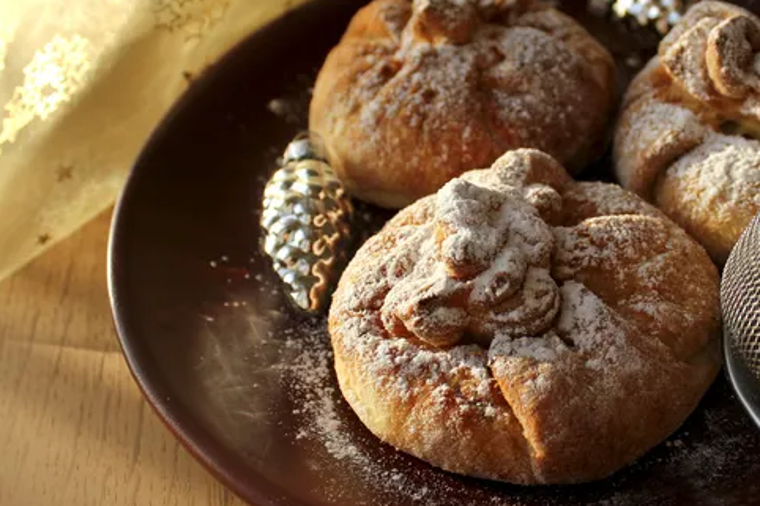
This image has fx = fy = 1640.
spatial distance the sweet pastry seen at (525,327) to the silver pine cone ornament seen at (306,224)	0.080 m
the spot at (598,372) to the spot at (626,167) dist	0.077 m
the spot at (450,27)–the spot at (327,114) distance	0.041 m
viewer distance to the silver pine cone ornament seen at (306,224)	0.422 m
